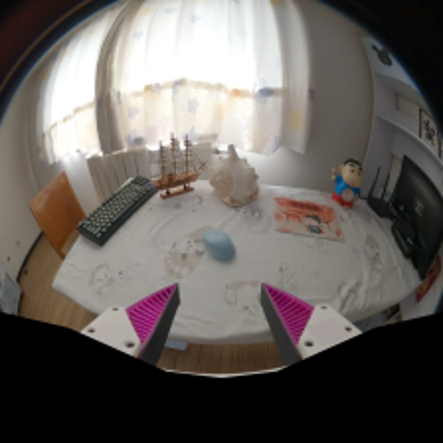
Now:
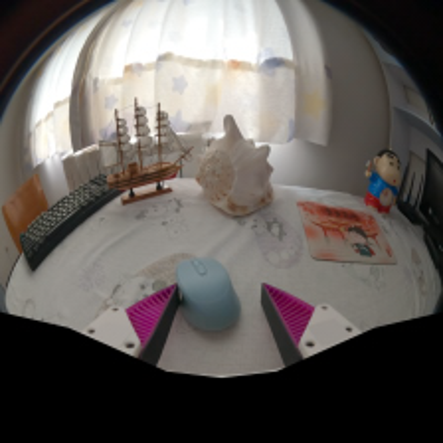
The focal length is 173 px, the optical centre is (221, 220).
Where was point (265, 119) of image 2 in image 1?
[257, 136]
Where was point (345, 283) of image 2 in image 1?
[293, 245]
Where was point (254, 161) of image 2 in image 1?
[245, 175]
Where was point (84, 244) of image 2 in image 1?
[143, 224]
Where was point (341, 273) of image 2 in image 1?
[292, 239]
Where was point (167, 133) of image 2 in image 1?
[191, 154]
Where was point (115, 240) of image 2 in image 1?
[166, 220]
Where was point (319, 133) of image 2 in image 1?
[299, 144]
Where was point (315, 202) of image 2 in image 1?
[287, 198]
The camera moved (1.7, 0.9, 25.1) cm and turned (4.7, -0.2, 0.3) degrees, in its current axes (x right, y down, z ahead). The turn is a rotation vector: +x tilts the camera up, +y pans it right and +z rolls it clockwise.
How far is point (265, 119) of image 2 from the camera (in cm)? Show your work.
In image 1: (257, 136)
Lens distortion: too large to triangulate
Depth ≈ 47.8 cm
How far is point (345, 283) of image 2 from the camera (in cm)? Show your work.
In image 1: (293, 245)
Lens distortion: too large to triangulate
Depth ≈ 20.0 cm
